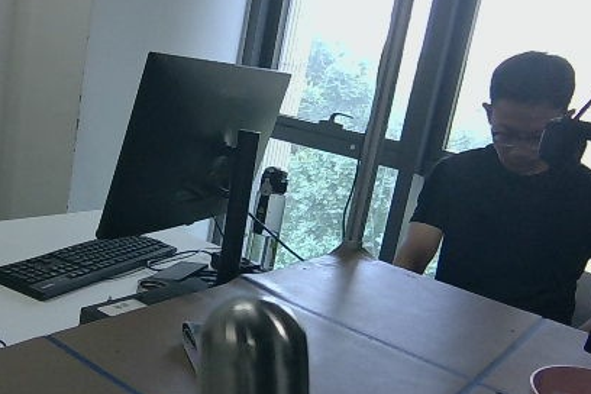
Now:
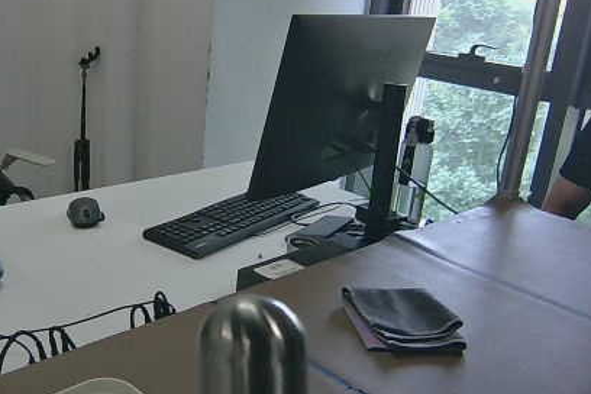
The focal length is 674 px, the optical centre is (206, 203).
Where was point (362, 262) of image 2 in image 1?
[206, 301]
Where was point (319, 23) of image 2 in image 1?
[176, 64]
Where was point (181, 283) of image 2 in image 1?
[20, 321]
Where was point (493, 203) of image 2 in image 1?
[338, 252]
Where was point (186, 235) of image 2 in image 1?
[33, 275]
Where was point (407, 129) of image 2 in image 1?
[262, 179]
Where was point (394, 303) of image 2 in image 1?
hidden
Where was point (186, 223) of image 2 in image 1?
[35, 264]
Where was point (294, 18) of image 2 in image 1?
[151, 55]
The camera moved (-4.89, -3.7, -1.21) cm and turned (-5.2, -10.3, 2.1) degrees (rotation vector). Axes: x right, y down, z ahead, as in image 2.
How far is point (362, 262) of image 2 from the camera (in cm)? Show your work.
Match in image 1: (206, 301)
Lens distortion: small
Without the rotation = (206, 301) rotated by (5.2, 10.3, -2.1) degrees = (331, 238)
Parallax in x = 331 - 362 = -31 px
Pixels from centre = 331 - 206 = 125 px
Depth = (focal length * move right - pixels from centre * move ahead) / parallax = (674 * (-4.89) - 125 * (-1.21)) / (-31) = (-3295.86 - (-151.25)) / (-31) = -3144.61 / (-31) = 101.4 cm
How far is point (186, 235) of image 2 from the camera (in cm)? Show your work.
Match in image 1: (33, 275)
Lens distortion: small
Without the rotation = (33, 275) rotated by (5.2, 10.3, -2.1) degrees = (160, 216)
Parallax in x = 160 - 186 = -26 px
Pixels from centre = 160 - 206 = -46 px
Depth = (focal length * move right - pixels from centre * move ahead) / parallax = (674 * (-4.89) - (-46) * (-1.21)) / (-26) = (-3295.86 - 55.66) / (-26) = -3351.52 / (-26) = 128.9 cm
